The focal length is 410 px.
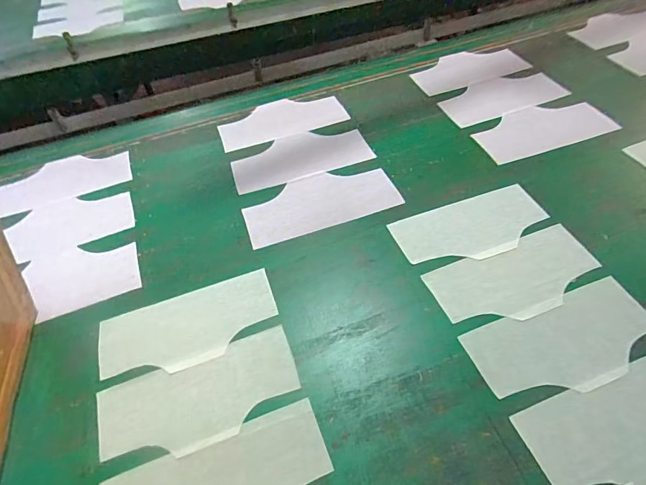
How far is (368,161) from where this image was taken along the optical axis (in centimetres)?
89.8

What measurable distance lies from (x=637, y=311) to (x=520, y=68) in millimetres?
766

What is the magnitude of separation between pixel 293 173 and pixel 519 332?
0.54 m

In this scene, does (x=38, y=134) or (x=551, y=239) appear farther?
(x=38, y=134)

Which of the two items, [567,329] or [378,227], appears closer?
[567,329]

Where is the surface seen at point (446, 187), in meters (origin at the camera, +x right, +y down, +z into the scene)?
(0.254, -0.113, 0.839)

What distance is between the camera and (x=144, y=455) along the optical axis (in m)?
0.54

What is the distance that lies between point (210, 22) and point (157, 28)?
0.705 ft

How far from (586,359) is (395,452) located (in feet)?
1.02

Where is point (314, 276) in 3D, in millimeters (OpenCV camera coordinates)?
(-14, 59, 700)

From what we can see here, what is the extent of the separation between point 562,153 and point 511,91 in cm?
27.8

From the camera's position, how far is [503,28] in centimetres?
132.5

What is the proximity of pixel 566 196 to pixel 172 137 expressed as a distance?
902 millimetres

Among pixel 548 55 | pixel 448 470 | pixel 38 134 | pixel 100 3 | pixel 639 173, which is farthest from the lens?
pixel 100 3

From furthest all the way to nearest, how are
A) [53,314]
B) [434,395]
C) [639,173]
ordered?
[639,173] > [53,314] > [434,395]

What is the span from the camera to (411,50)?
4.189ft

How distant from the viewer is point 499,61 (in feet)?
3.80

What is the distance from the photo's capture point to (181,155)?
38.17 inches

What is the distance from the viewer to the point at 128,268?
751mm

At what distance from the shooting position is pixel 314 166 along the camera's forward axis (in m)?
0.90

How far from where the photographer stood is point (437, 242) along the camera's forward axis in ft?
2.44

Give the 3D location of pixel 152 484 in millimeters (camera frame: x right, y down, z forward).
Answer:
(-218, 310, 522)

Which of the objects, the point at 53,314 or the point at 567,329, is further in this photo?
the point at 53,314
